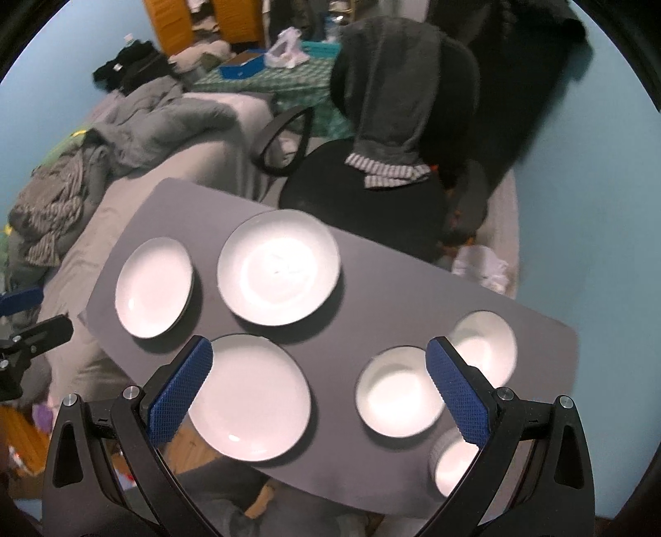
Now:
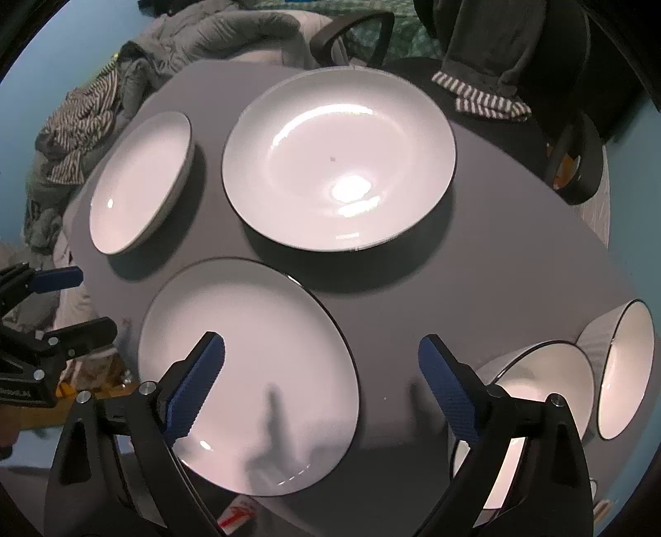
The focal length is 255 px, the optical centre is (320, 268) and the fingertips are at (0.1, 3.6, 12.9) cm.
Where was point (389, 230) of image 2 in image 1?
[309, 310]
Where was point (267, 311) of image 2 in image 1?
[256, 358]
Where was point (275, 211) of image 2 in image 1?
[251, 306]
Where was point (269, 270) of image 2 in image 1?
[256, 338]
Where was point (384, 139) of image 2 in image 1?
[303, 257]
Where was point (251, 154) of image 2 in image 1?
[232, 272]
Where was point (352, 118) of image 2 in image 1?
[285, 246]
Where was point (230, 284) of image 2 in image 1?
[234, 348]
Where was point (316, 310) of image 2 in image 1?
[282, 354]
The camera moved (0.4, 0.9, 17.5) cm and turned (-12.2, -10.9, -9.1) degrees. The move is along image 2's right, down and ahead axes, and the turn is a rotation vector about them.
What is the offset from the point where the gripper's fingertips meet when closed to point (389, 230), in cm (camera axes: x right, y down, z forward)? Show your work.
Match in image 1: (309, 310)
Lens distortion: small
Without the rotation = (309, 310) rotated by (12.2, 10.9, 9.1) degrees = (355, 257)
Disparity in x = 355 - 389 = -34 px
Pixels from centre = 355 - 320 = 35 px
Depth = (focal length × move right - pixels from centre × move ahead) / disparity = (255 × 0.4 - 35 × 17.5) / (-34) = (102 - 612.5) / (-34) = -510.5 / (-34) = 15.0 cm
Right of the camera ≈ 4.2 cm
Down from the camera ≈ -2.3 cm
From the fingertips = (right, down, depth) - fingertips = (4.2, -2.3, 15.0) - (0.1, 3.6, 12.9) = (4.1, -5.9, 2.1) cm
Is that point where the fingertips would close? no
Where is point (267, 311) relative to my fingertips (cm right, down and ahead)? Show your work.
Match in image 1: (256, 358)
Lens distortion: too large to triangulate
Depth ≈ 16.1 cm
Right of the camera = (x - centre x) × depth / focal length = (267 - 320) × 16.1 / 255 = -3.3 cm
Down from the camera = (y - centre y) × depth / focal length = (311 - 268) × 16.1 / 255 = 2.7 cm
From the fingertips = (right, down, depth) - fingertips = (-3.3, 2.7, 16.1) - (0.1, 3.6, 12.9) = (-3.4, -0.9, 3.2) cm
Is that point where the fingertips would close? no
